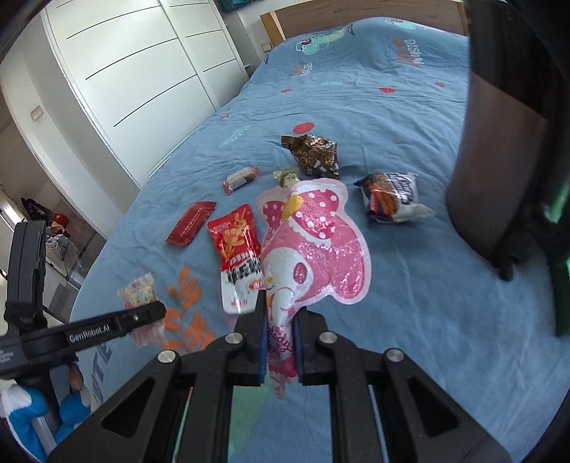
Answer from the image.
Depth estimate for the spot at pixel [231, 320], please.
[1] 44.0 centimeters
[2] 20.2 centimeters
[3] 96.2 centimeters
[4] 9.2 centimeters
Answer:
[2] 20.2 centimeters
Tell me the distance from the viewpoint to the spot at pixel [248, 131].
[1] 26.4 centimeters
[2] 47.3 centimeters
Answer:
[2] 47.3 centimeters
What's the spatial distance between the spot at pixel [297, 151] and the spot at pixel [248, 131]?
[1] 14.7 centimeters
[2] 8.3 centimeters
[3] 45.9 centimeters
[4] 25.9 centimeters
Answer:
[4] 25.9 centimeters
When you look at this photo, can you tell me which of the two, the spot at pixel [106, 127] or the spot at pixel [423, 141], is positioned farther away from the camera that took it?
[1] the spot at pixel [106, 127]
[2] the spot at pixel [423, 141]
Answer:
[1] the spot at pixel [106, 127]
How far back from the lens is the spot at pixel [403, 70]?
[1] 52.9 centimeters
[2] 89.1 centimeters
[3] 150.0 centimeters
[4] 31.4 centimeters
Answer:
[1] 52.9 centimeters
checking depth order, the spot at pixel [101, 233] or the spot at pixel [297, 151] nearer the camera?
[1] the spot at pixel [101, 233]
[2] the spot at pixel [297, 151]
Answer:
[2] the spot at pixel [297, 151]
